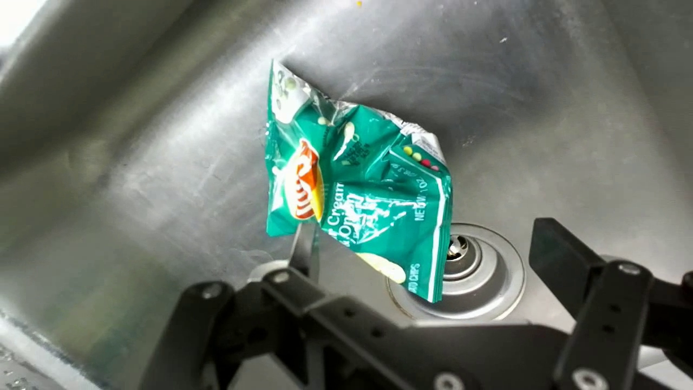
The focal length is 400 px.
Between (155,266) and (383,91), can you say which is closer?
(383,91)

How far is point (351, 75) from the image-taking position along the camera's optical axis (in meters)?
0.264

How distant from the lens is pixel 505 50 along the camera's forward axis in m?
0.247

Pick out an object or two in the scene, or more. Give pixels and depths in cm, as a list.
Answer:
- green cream-and-onion chips packet [361, 190]: 23.4 cm
- drain [492, 281]: 34.2 cm

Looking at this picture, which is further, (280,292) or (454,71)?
(454,71)

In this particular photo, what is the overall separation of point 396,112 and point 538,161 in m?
0.107

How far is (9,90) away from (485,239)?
1.006ft

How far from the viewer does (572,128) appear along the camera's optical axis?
26.6 centimetres

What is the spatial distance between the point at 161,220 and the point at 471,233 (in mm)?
252

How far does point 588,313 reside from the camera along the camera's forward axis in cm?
8.7

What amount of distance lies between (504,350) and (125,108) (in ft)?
0.949

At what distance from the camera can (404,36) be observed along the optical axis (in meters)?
0.249

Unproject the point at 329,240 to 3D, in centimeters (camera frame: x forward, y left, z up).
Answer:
(33.6, 1.8, -4.2)

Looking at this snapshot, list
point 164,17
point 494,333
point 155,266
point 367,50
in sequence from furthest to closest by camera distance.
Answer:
point 155,266 → point 367,50 → point 164,17 → point 494,333

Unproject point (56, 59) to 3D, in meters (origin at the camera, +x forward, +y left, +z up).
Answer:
(0.175, 0.130, 0.058)

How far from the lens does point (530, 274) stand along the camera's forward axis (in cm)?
32.7

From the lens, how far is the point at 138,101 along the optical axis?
0.279 metres

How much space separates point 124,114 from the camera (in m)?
0.283
